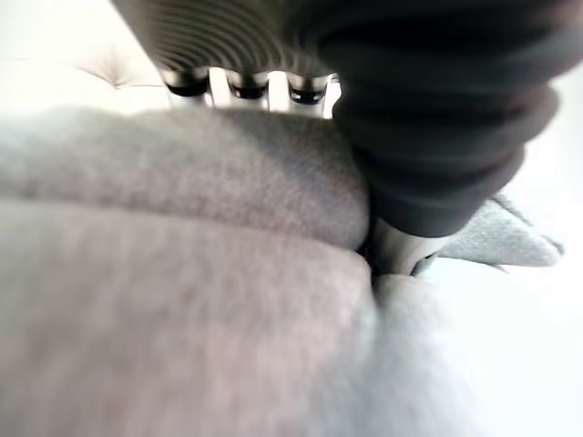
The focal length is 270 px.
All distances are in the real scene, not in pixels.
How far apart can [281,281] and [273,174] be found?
0.03 m

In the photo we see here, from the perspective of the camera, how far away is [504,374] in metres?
0.07

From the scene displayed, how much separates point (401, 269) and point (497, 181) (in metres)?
0.04

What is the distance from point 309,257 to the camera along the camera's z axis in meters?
0.07

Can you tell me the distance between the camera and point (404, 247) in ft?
0.26

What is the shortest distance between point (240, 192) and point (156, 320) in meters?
0.03

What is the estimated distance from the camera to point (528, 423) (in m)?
0.09

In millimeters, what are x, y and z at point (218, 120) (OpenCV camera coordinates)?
(-21, -28, 73)

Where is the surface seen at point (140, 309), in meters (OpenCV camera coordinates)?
(-0.030, 0.016, 0.052)

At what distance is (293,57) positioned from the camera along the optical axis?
0.246ft

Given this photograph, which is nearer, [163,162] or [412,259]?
[163,162]

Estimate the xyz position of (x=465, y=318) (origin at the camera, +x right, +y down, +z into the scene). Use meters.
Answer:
(0.045, 0.025, 0.074)

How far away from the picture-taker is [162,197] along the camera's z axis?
6.0 centimetres

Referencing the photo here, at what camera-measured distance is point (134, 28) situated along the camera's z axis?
72 millimetres

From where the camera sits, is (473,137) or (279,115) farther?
(279,115)

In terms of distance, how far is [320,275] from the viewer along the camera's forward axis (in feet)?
0.23

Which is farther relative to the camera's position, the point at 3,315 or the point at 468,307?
the point at 468,307

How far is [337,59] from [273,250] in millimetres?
43

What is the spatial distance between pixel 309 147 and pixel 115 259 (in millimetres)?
54

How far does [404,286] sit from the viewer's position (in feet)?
0.27
